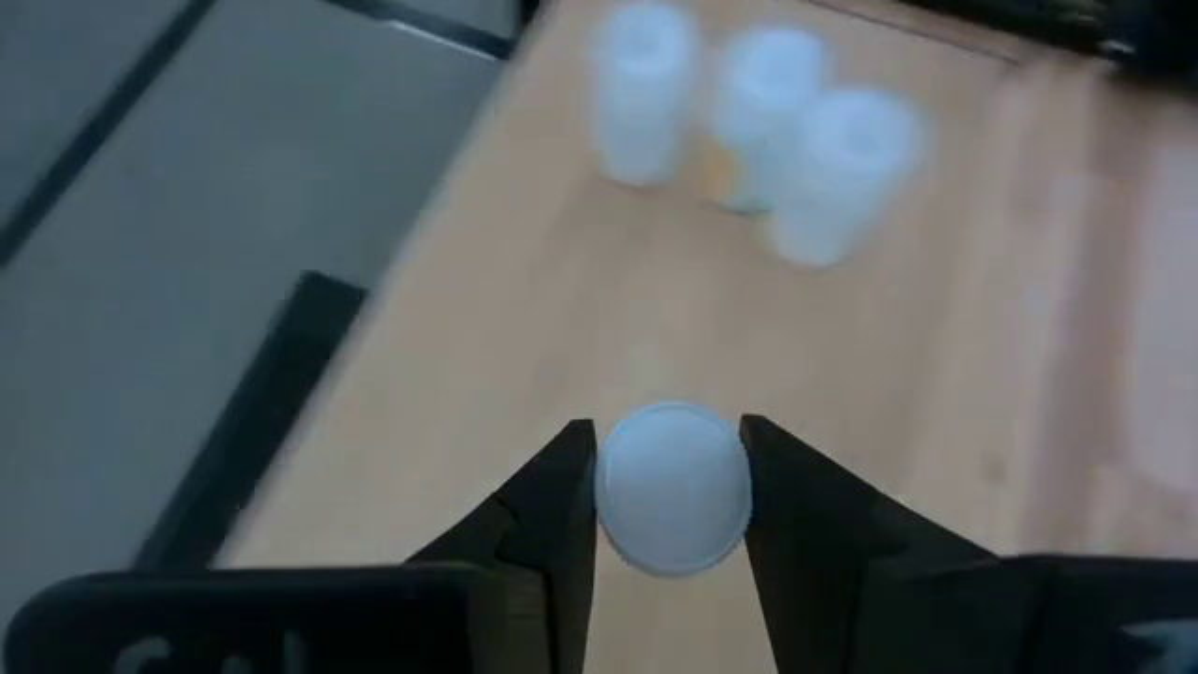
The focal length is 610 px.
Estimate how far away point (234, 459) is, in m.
0.561
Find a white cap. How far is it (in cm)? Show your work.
Location: (671, 470)
Edge pixels: (673, 403), (673, 575)
Apparent size = 575 − 403 = 172 px
True size ≈ 2.6 cm
Distance = focal length × true size / apparent size = 610 × 2.6 / 172 = 9.2 cm
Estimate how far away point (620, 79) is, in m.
0.192
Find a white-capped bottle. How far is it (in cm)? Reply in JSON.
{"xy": [646, 38], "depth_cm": 18.7}
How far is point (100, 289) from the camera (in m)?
1.276
